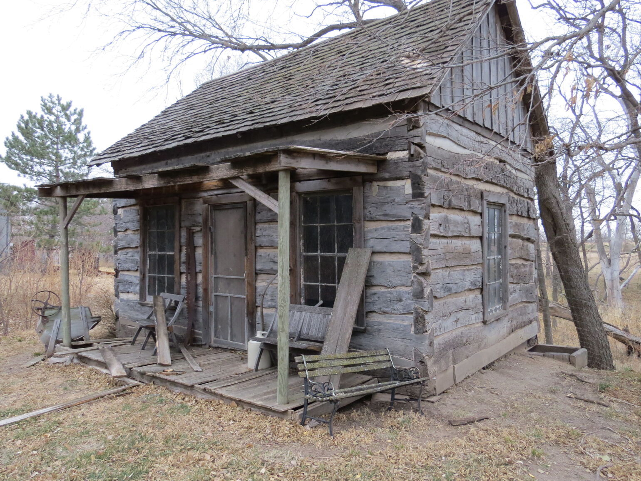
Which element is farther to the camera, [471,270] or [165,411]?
[471,270]

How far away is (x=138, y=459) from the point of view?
376 centimetres

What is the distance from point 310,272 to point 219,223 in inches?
74.1

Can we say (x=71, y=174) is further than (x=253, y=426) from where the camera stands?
Yes

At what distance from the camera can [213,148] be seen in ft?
23.3

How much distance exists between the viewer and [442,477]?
11.4 ft

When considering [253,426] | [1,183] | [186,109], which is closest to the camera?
[253,426]

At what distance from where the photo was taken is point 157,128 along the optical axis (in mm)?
8755

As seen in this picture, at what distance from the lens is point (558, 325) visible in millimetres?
13307

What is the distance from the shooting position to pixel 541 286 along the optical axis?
416 inches

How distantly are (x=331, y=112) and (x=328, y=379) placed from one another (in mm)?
3028

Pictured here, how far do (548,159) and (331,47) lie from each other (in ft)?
15.0

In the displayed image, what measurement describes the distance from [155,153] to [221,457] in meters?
5.49

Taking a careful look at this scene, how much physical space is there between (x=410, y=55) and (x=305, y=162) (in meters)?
2.00

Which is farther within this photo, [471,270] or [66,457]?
[471,270]

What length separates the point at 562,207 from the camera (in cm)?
865

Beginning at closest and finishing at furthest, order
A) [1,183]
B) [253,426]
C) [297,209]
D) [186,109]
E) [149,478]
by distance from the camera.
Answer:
[149,478] → [253,426] → [297,209] → [186,109] → [1,183]

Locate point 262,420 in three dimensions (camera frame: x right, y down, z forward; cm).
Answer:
(-55, 172, 445)

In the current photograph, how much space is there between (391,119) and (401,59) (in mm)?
1103

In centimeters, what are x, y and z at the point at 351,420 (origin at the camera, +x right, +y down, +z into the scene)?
(30, 179, 464)

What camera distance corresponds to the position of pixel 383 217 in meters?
5.30

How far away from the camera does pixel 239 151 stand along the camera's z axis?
6.74m

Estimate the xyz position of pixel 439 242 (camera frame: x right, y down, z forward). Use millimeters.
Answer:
(1374, 25, 5368)
